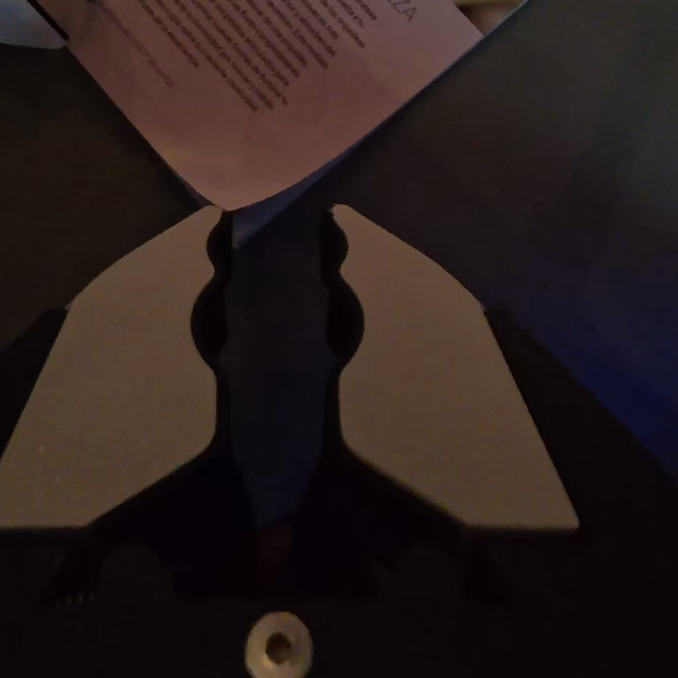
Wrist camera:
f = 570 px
Of the point at (402,574) and the point at (302,85), which is a longer way from the camera?
1. the point at (302,85)
2. the point at (402,574)
=> 1
What is the direct line distance between the point at (402,574) and the point at (267,105)?
1. 8.4cm
2. 3.7cm
3. 5.6cm
4. 12.8cm
=> 4
How far back is the point at (550,207) relative to the point at (385,552), as seen by the camera?
1. 2.8cm
2. 8.0cm
3. 13.4cm
4. 4.7cm
=> 2
What's the depth to the point at (464,473)?
1. 7.3cm
2. 5.1cm
=> 1
the depth at the point at (666,16)?
1. 15.6cm
2. 8.0cm
3. 4.1cm
4. 30.4cm
=> 1
Give me the depth of the point at (267,105).
1. 31.6cm
2. 15.0cm
3. 21.8cm
4. 10.4cm
=> 2
How distant is the point at (464,473) from the point at (666,16)?
1. 30.5cm
2. 15.4cm
3. 60.4cm
=> 2
